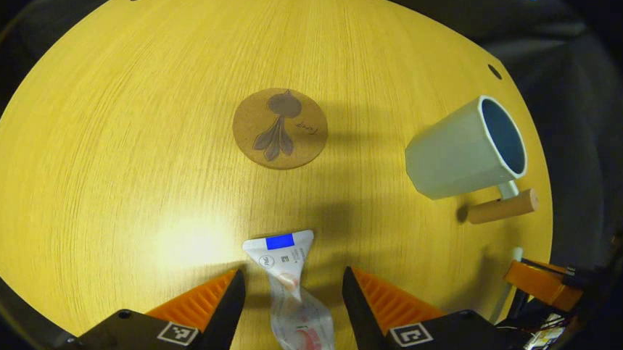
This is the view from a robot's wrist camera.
Prompt: For the slowest grab of the cup, should the gripper parked at the left or right edge of the picture be used?
Response: left

Prompt: Once the picture is given a quarter turn to the left, is the cup positioned higher or lower than the toothpaste?
Response: higher

